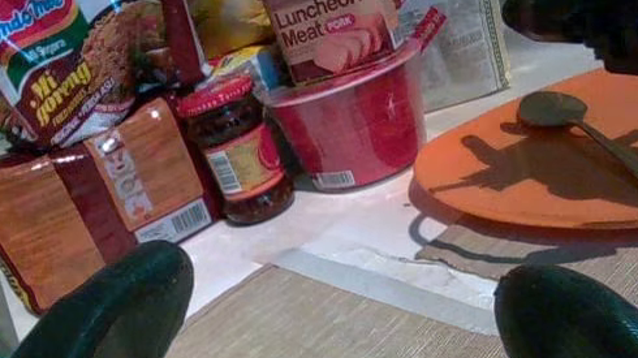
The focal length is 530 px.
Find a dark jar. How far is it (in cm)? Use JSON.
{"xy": [227, 125], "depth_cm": 37.9}
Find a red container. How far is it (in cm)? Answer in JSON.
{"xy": [353, 128], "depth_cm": 37.2}
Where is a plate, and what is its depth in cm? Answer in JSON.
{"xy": [495, 169], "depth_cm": 32.6}
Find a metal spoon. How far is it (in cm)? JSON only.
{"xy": [544, 108], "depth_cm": 36.5}
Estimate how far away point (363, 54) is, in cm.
36.8
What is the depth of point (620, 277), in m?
0.22
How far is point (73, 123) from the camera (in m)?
0.37
